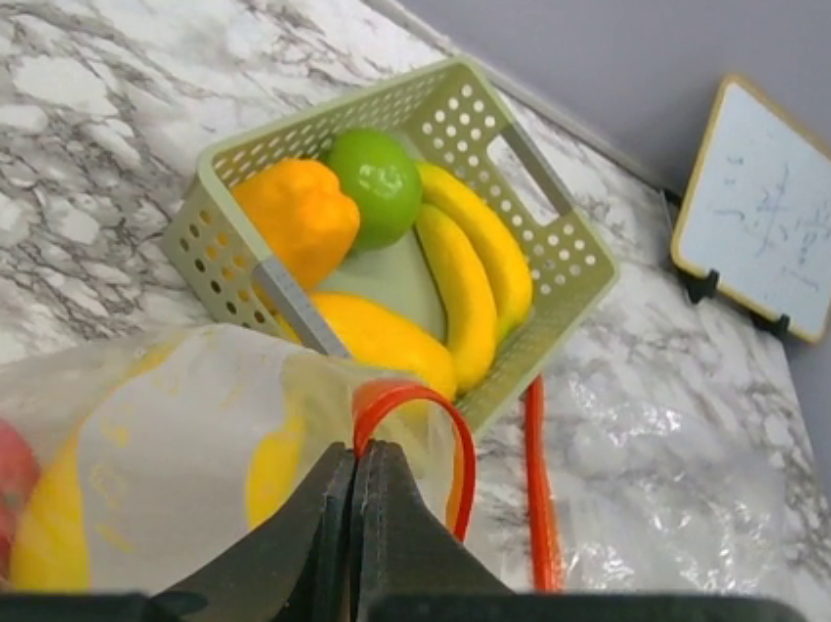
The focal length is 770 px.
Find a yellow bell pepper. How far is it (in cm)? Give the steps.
Position in the image: (306, 218)
Opposite edges: (270, 166), (339, 260)
Size in the image = √((339 - 270)² + (260 - 166)²) = 117 px
Actual size ≈ 6.2 cm
Depth = focal length · actual size / size in the image = 770 · 6.2 / 117 = 40.8 cm
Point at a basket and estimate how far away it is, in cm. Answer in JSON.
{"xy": [440, 108], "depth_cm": 59.8}
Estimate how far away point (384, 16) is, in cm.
68.8
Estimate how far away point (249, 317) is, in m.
0.422
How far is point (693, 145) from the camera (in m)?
0.884
